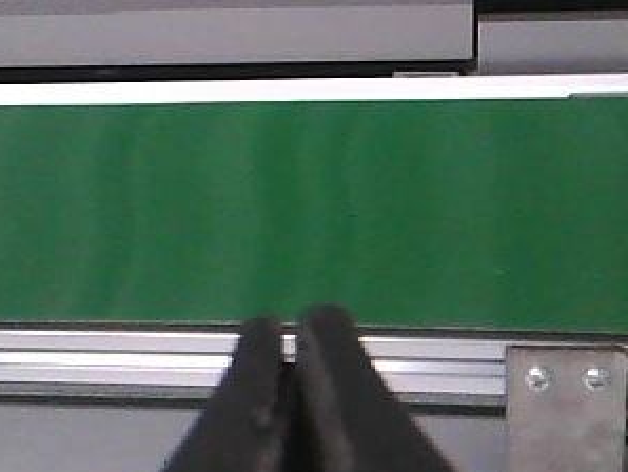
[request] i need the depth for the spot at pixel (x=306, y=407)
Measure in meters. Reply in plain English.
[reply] Somewhere near 0.094 meters.
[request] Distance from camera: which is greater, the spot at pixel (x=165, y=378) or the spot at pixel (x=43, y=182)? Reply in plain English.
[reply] Farther: the spot at pixel (x=43, y=182)
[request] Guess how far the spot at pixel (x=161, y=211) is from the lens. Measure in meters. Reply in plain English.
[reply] Close to 0.352 meters.
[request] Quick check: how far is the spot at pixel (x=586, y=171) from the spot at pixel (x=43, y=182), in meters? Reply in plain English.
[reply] Straight line: 0.192 meters.
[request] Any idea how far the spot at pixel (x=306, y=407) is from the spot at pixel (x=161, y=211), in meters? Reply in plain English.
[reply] Approximately 0.264 meters.
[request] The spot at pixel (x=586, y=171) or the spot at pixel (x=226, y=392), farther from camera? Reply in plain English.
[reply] The spot at pixel (x=586, y=171), by depth.
